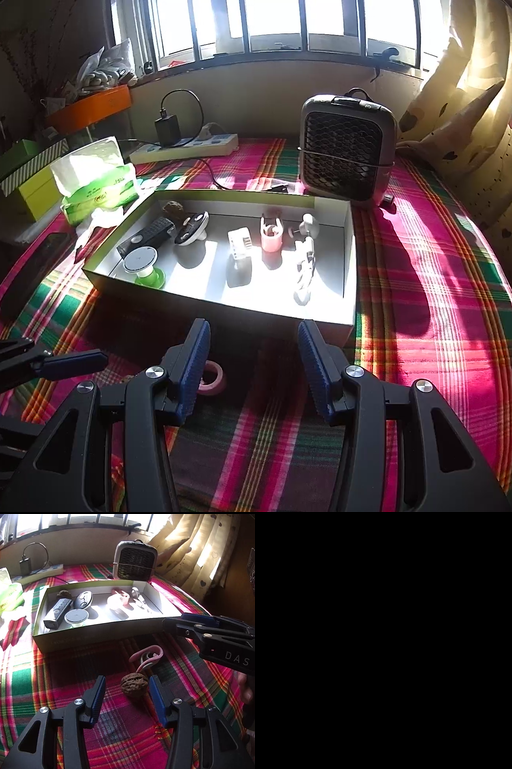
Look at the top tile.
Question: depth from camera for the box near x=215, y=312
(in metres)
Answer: approximately 0.165 metres

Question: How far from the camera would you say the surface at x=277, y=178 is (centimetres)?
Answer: approximately 35.8 centimetres

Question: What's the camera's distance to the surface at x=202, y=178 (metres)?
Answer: approximately 0.376 metres

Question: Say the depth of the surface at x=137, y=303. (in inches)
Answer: approximately 7.8 inches

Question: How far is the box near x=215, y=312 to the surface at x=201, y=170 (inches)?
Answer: approximately 12.4 inches

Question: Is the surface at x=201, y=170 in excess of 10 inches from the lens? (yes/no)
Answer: yes

